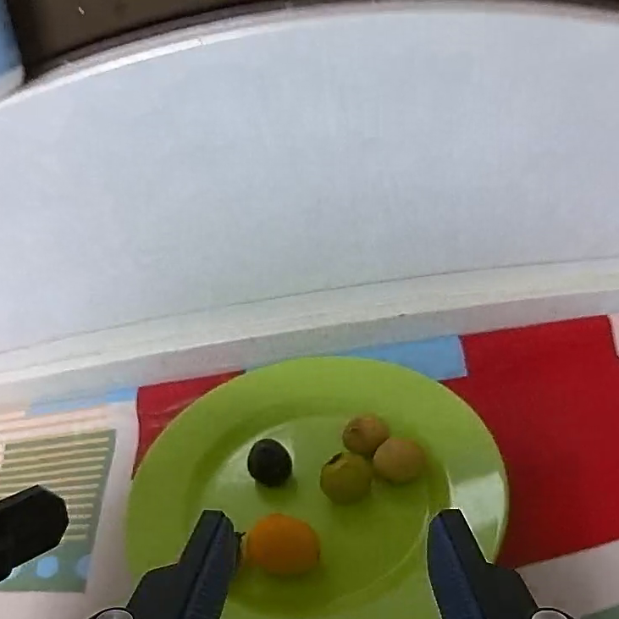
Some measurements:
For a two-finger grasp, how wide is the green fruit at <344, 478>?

1.2 inches

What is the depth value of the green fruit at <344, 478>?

11.1 inches

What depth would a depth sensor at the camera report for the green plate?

9.5 inches

